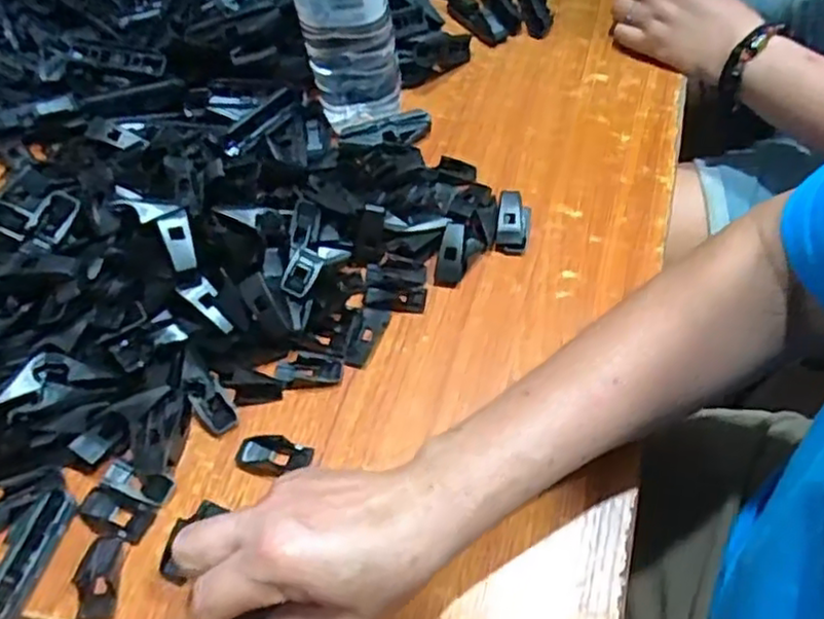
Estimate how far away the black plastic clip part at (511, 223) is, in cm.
50.4
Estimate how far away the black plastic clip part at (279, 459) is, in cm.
40.5
